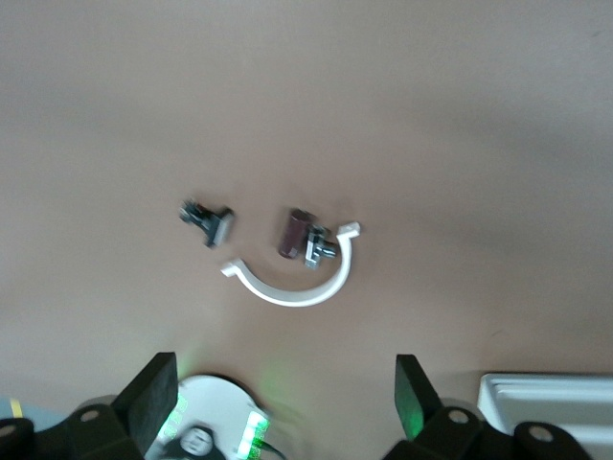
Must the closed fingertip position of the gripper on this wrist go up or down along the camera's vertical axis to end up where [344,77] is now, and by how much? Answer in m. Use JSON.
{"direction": "up", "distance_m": 0.232}

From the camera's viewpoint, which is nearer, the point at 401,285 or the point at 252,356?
the point at 401,285

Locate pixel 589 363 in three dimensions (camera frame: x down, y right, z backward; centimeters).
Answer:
(19.1, 41.3, -54.3)

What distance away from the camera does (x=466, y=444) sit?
0.093 m

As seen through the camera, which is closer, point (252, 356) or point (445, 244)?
point (445, 244)

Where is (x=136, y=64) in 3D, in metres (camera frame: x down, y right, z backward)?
(-0.192, -0.197, -0.418)

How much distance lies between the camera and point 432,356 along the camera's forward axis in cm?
57.2

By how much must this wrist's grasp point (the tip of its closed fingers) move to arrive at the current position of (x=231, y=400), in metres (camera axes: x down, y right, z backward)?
(0.223, -0.124, -0.472)

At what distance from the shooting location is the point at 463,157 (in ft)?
1.395

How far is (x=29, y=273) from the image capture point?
0.588 meters

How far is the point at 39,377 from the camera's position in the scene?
71.3cm

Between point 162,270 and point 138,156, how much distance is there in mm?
175

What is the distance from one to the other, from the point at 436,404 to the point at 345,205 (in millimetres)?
366

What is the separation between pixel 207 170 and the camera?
0.470 metres

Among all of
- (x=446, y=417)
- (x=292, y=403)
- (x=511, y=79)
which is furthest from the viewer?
(x=292, y=403)

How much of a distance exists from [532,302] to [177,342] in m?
0.547

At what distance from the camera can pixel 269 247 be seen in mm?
514

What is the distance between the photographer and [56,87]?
0.441 meters

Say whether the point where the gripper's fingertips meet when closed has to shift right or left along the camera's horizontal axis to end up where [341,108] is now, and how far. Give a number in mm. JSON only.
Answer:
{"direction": "right", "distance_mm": 46}

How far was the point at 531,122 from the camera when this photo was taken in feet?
1.308

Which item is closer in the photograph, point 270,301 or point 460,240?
point 460,240

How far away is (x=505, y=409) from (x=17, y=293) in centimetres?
78.7

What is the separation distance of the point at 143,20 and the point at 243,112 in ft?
0.459

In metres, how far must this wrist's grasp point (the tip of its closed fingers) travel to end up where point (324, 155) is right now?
0.320

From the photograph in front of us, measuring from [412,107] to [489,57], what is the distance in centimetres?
8.8

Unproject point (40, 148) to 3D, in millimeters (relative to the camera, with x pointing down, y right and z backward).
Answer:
(-113, -352, -482)

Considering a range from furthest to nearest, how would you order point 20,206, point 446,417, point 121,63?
point 20,206
point 121,63
point 446,417
